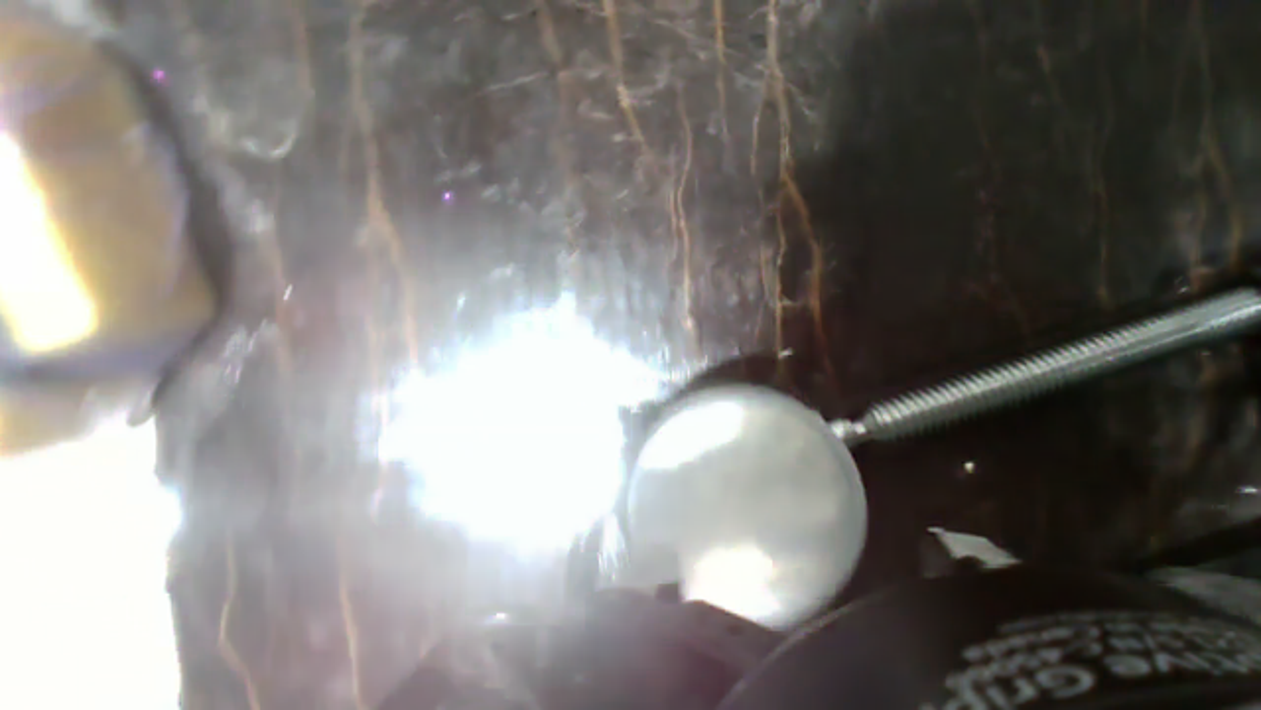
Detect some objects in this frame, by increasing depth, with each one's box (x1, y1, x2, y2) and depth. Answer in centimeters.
- white object: [625, 387, 867, 629], 25.0 cm
- yellow shiny object: [0, 12, 215, 367], 26.0 cm

